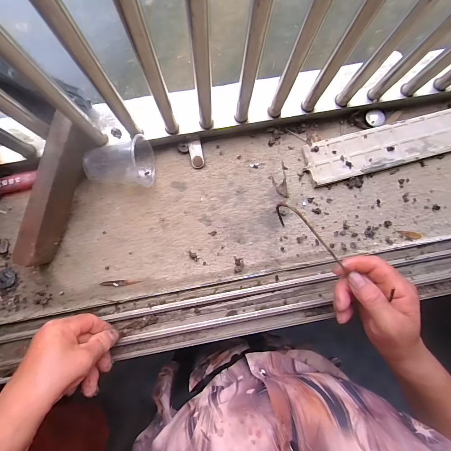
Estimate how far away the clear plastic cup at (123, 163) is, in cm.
38.7
